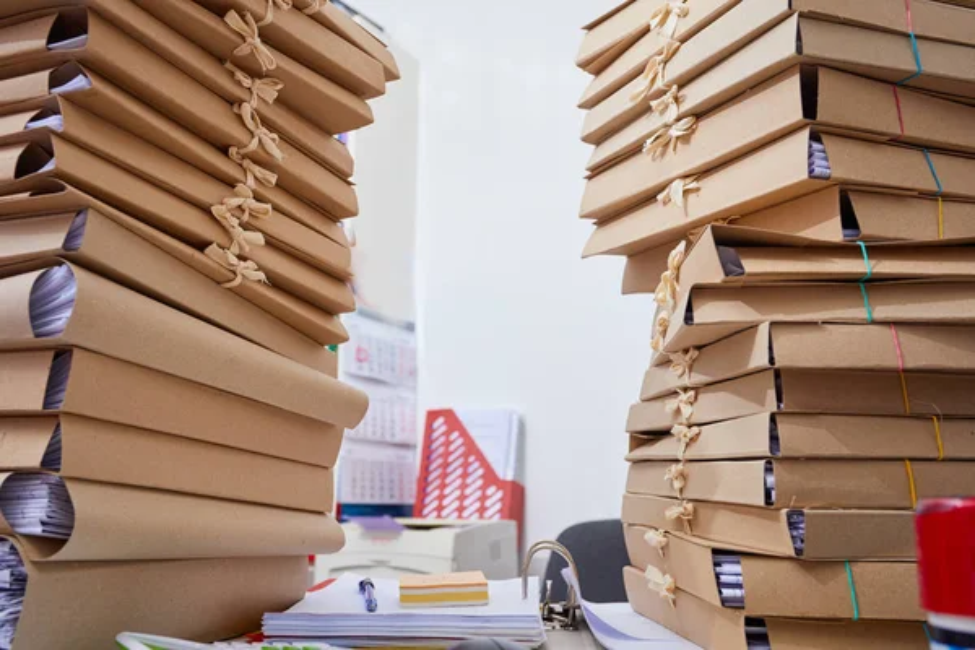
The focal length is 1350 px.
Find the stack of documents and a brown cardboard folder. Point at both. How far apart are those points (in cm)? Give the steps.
Stack of documents: pixel (407, 623), depth ~ 111.8 cm
Brown cardboard folder: pixel (186, 145), depth ~ 109.2 cm
Gap across the image ~ 43.0 cm
Depth gap = 111.8 - 109.2 = 2.6 cm
Distance = sqrt(gap across the image**2 + depth gap**2) = sqrt(43.0**2 + 2.6**2) = 43.1 cm
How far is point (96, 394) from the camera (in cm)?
100.2
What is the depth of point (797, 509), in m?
1.057
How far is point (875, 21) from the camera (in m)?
1.096
